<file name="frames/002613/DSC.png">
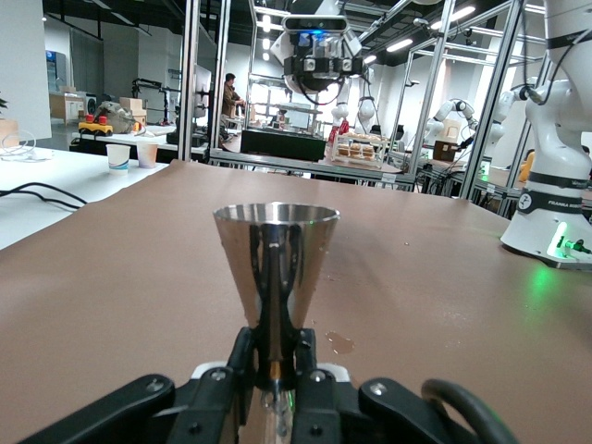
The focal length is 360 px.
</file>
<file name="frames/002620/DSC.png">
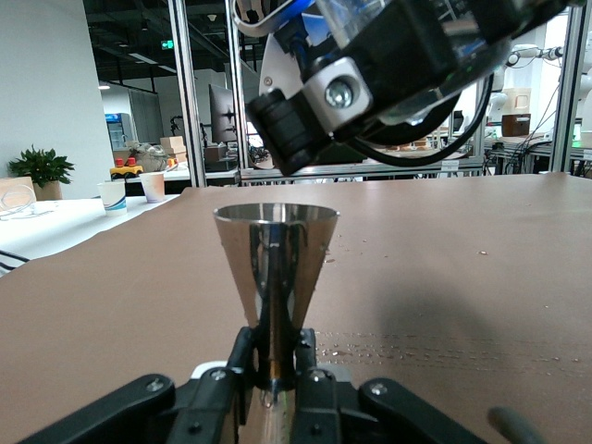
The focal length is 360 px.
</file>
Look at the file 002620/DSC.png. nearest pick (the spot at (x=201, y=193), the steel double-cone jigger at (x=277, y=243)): the steel double-cone jigger at (x=277, y=243)
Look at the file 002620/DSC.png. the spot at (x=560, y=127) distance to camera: 108.9 cm
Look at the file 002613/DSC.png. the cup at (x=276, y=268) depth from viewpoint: 11.9 cm
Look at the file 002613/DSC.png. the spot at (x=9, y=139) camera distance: 120.8 cm
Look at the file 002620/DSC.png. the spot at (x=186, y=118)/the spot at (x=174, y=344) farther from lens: the spot at (x=186, y=118)
